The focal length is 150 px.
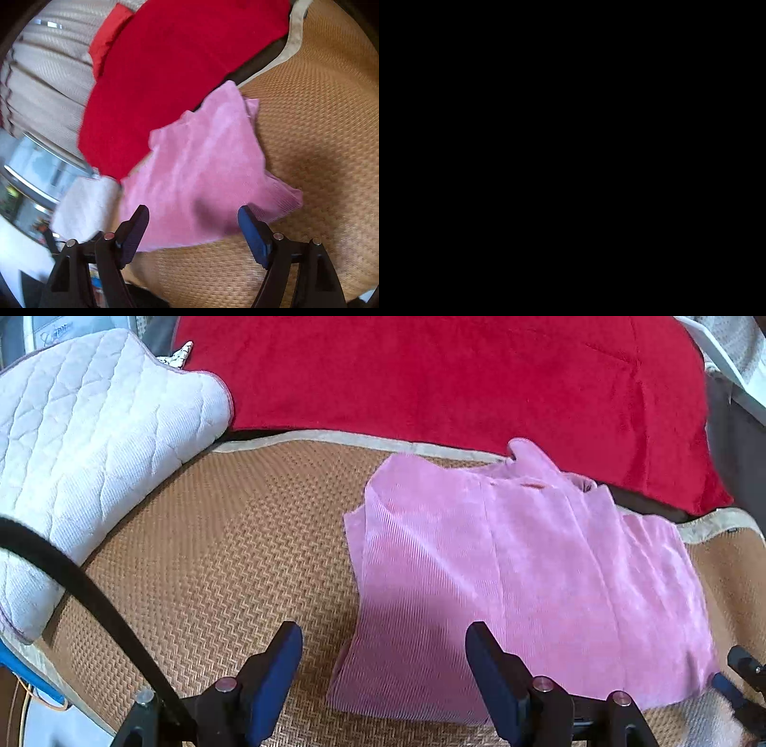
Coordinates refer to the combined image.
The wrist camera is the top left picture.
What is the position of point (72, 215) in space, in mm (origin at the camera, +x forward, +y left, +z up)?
(723, 848, -368)

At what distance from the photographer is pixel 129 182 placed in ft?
1.33

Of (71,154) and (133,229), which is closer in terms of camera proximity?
(133,229)

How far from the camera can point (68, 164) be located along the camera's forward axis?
111.4cm

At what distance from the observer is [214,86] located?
40.4cm

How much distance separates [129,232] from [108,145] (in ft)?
2.38

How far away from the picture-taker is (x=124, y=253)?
0.214 ft

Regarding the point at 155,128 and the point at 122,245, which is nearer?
the point at 122,245

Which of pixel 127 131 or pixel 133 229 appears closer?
pixel 133 229

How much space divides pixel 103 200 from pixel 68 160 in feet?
3.18

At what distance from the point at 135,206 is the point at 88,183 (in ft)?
2.83

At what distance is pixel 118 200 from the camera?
0.69 meters

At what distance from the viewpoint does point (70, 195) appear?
81.7cm

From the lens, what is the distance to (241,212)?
10.6 cm

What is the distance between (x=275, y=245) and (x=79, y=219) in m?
1.09

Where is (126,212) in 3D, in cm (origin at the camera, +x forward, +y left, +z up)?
(33.5, 17.0, -12.5)

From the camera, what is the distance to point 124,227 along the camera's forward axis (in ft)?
0.27

